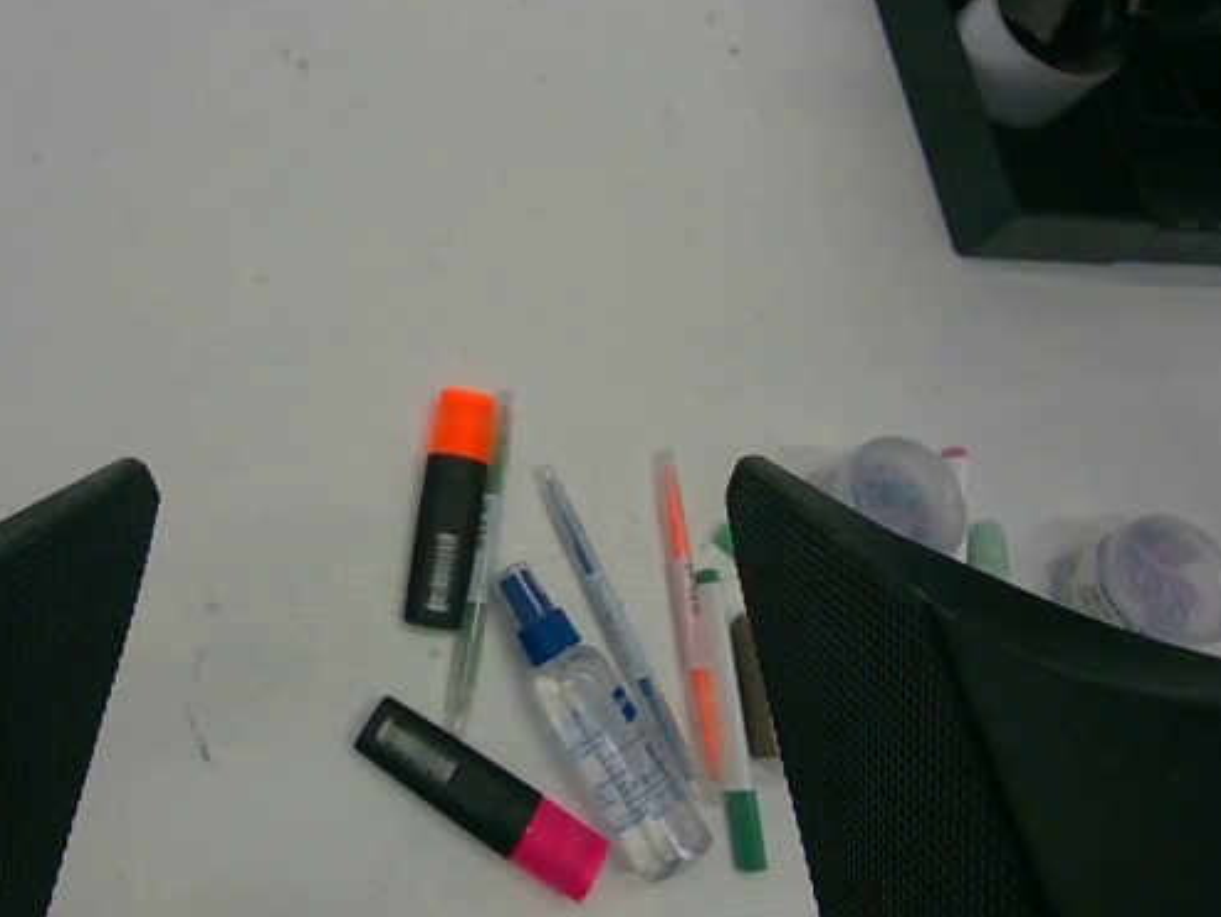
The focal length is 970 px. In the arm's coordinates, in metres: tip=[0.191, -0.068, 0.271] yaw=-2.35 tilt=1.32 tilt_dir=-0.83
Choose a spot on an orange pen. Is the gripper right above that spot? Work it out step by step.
Orange pen: at (668, 490)
Where the gripper would land: (335, 737)
Error right in the picture ≈ 0.145 m
Error up in the picture ≈ 0.109 m
Picture right, in the arm's axes = (cos(yaw), sin(yaw)) = (cos(-2.35), sin(-2.35)) = (-0.703, -0.711)
Picture up, in the arm's axes = (-sin(yaw), cos(yaw)) = (0.711, -0.703)
Move = error right × picture right + error up × picture up = 0.145 × (-0.703, -0.711) + 0.109 × (0.711, -0.703) = (-0.024, -0.180) m
New position = tip + move = (0.191, -0.068) + (-0.024, -0.180) = (0.167, -0.248) m
Distance to move = √((-0.024)² + (-0.180)²) = 0.182 m
Lined up (within 0.02 m)? 0.182 ≥ 0.02, so no
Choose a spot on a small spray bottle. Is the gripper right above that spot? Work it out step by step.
Small spray bottle: at (646, 809)
Where the gripper would land: (335, 737)
Error right in the picture ≈ 0.117 m
Error up in the picture ≈ -0.026 m
Picture right, in the arm's axes = (cos(yaw), sin(yaw)) = (cos(-2.35), sin(-2.35)) = (-0.703, -0.711)
Picture up, in the arm's axes = (-sin(yaw), cos(yaw)) = (0.711, -0.703)
Move = error right × picture right + error up × picture up = 0.117 × (-0.703, -0.711) + (-0.026) × (0.711, -0.703) = (-0.101, -0.065) m
New position = tip + move = (0.191, -0.068) + (-0.101, -0.065) = (0.090, -0.133) m
Distance to move = √((-0.101)² + (-0.065)²) = 0.120 m
Lined up (within 0.02 m)? 0.120 ≥ 0.02, so no
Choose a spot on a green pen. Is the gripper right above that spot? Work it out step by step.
Green pen: at (470, 643)
Where the gripper would land: (335, 737)
Error right in the picture ≈ 0.053 m
Error up in the picture ≈ 0.037 m
Picture right, in the arm's axes = (cos(yaw), sin(yaw)) = (cos(-2.35), sin(-2.35)) = (-0.703, -0.711)
Picture up, in the arm's axes = (-sin(yaw), cos(yaw)) = (0.711, -0.703)
Move = error right × picture right + error up × picture up = 0.053 × (-0.703, -0.711) + 0.037 × (0.711, -0.703) = (-0.011, -0.064) m
New position = tip + move = (0.191, -0.068) + (-0.011, -0.064) = (0.180, -0.132) m
Distance to move = √((-0.011)² + (-0.064)²) = 0.065 m
Lined up (within 0.02 m)? 0.065 ≥ 0.02, so no
